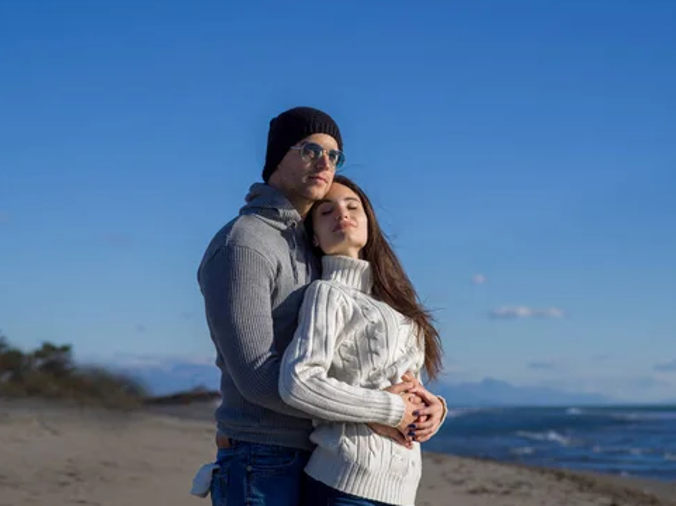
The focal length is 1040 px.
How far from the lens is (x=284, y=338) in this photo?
119 inches

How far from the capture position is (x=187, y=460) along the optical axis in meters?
10.7

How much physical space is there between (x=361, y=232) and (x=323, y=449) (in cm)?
67

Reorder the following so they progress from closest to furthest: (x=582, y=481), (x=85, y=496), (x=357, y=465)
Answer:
(x=357, y=465) → (x=85, y=496) → (x=582, y=481)

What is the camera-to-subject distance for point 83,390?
17.4m

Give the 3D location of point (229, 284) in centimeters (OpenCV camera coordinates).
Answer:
(-30, 9, 291)

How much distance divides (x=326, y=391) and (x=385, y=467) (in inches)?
12.9

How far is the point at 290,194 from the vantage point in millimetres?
3270

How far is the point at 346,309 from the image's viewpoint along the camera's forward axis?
2.96 meters

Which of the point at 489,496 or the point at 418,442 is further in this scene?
the point at 489,496

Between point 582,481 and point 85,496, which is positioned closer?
point 85,496

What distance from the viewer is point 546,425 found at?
35.8 meters

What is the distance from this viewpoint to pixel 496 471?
526 inches

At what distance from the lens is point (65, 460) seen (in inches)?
374

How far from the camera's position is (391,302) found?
10.4ft

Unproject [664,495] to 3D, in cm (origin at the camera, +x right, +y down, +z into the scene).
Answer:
(384, 286, 1225)

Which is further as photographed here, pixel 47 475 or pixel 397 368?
pixel 47 475

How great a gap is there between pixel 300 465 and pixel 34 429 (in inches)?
375

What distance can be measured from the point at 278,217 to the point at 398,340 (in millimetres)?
521

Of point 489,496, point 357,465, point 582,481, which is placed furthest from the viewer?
point 582,481

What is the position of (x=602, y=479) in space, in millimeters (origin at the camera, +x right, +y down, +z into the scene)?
(3494, 3002, 13754)

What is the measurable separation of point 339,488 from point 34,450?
25.3 feet

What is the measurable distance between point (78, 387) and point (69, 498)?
34.4ft
